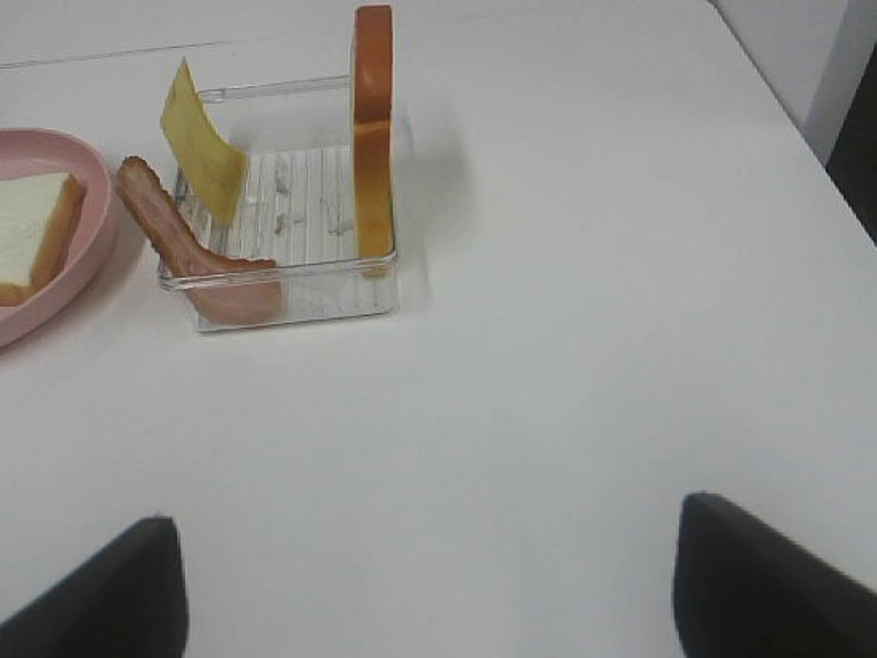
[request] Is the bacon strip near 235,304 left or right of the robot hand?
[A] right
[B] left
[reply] B
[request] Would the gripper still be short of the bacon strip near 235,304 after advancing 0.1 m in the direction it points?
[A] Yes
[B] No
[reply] A
